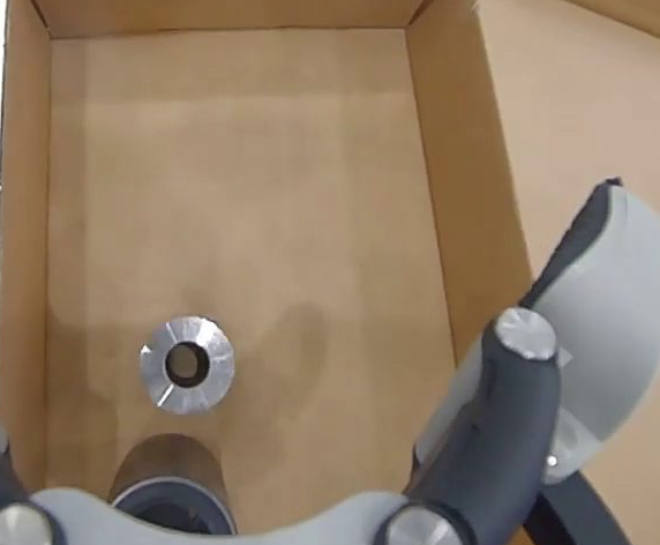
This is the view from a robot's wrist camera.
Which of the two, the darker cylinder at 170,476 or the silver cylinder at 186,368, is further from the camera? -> The silver cylinder
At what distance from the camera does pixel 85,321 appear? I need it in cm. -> About 26.0 centimeters
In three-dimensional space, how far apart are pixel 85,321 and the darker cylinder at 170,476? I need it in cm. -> About 9.6 centimeters
